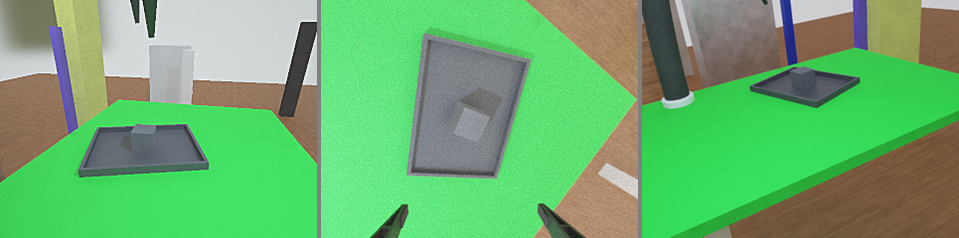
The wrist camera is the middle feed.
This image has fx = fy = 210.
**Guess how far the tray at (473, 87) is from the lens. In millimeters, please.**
approx. 402 millimeters

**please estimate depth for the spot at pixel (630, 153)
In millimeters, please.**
approx. 1726 millimeters

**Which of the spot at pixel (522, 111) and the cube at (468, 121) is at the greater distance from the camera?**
the spot at pixel (522, 111)

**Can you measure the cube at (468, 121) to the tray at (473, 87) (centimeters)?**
approx. 7.5 centimeters

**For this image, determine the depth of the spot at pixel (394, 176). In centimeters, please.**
approx. 40.2 centimeters

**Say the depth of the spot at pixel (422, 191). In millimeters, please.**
approx. 433 millimeters

